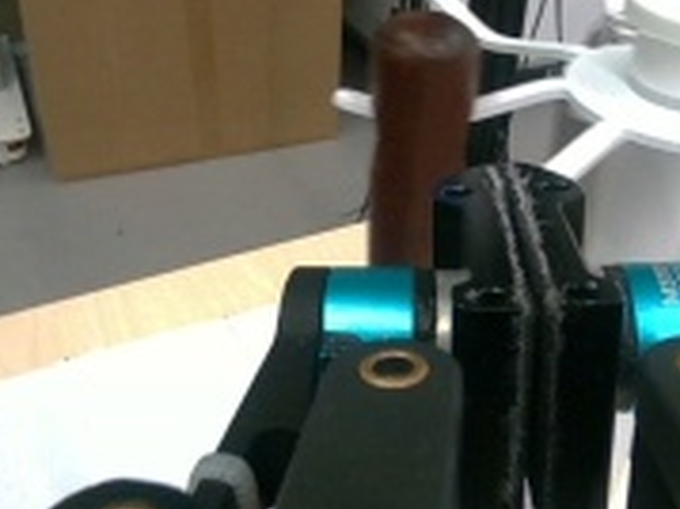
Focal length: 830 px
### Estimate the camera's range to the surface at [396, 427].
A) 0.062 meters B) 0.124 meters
A) 0.062 meters

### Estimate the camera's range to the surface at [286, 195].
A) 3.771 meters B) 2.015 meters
B) 2.015 meters

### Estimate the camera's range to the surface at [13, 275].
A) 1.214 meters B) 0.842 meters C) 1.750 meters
C) 1.750 meters

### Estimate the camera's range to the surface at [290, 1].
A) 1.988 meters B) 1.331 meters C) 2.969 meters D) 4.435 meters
A) 1.988 meters

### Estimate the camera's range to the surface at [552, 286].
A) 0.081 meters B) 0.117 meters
A) 0.081 meters

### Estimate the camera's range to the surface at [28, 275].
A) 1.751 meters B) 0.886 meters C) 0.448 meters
A) 1.751 meters

